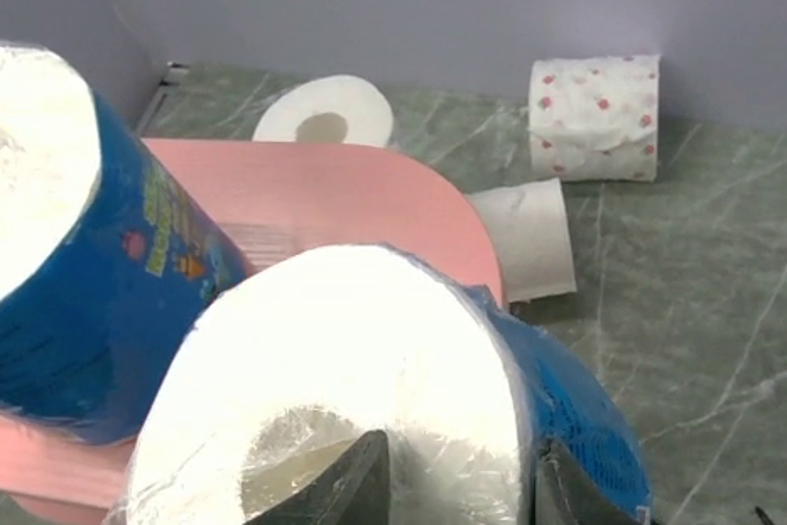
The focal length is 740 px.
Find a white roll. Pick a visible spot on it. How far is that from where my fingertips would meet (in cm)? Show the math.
Where the fingertips would meet: at (461, 448), depth ≈ 14.9 cm
White roll: at (593, 93), depth ≈ 65.3 cm
Ahead = object depth - fingertip depth = 65.3 - 14.9 = 50.4 cm
Right of the fingertips ≈ 9.9 cm
Down from the fingertips ≈ -25.3 cm
Straight-line distance = √(ahead² + right² + down²) = √(50.4² + 9.9² + (-25.3)²) = 57.3 cm
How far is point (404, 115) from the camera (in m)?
0.818
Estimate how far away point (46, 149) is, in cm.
22.4
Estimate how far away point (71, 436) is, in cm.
28.2
